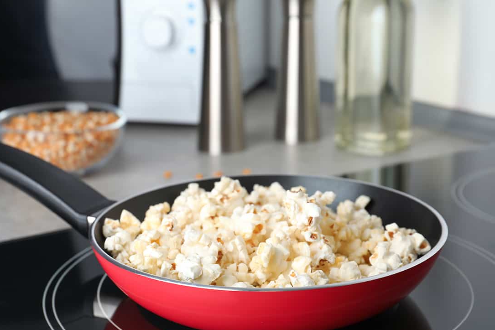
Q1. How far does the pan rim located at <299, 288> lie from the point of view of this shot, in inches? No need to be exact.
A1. Approximately 24 in.

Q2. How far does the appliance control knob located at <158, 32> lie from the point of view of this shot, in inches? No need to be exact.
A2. Approximately 49 in.

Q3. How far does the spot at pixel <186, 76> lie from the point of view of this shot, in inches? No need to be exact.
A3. Approximately 50 in.

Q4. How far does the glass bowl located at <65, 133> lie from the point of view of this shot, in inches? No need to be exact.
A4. Approximately 42 in.

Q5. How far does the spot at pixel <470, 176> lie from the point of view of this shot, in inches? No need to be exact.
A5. Approximately 41 in.

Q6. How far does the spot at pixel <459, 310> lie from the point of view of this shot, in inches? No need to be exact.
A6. Approximately 28 in.

